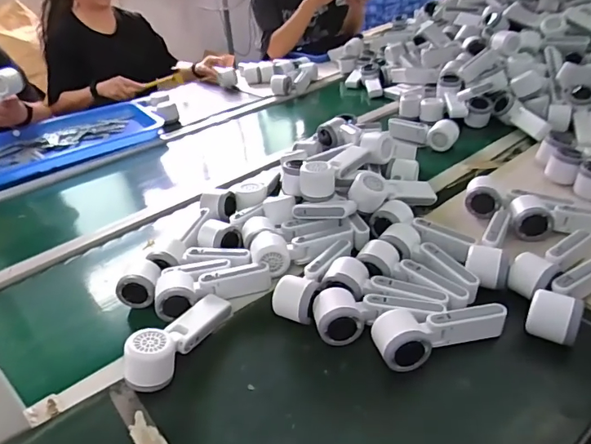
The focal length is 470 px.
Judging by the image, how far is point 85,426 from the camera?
0.54 meters

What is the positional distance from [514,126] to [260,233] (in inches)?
26.42

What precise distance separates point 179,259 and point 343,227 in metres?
0.27

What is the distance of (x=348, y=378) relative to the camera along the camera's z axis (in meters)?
0.57

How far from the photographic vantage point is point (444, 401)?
524 mm

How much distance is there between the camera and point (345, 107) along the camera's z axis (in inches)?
69.14

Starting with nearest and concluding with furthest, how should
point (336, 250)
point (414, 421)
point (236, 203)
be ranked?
point (414, 421) → point (336, 250) → point (236, 203)

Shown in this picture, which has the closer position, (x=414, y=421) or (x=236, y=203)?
(x=414, y=421)

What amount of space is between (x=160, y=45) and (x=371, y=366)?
5.277ft

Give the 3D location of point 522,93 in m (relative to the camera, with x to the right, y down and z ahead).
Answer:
(0.522, -0.296, 1.086)

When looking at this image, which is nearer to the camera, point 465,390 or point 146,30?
point 465,390

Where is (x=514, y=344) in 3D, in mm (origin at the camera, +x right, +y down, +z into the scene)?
(280, 157, 602)

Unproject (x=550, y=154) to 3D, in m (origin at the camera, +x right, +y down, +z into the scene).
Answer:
(0.480, -0.127, 0.888)

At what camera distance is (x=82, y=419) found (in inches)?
21.36

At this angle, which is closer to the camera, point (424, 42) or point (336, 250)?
point (336, 250)

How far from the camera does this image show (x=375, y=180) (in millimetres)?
784

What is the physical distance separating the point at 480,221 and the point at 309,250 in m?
0.30

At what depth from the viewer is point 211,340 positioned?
24.96 inches

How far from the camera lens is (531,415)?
0.52 m

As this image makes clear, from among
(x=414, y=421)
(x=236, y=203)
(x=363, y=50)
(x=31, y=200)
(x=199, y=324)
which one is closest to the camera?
(x=414, y=421)

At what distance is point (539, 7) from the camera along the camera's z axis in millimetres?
1331

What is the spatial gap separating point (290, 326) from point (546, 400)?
31.5 cm

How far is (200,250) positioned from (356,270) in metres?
0.25
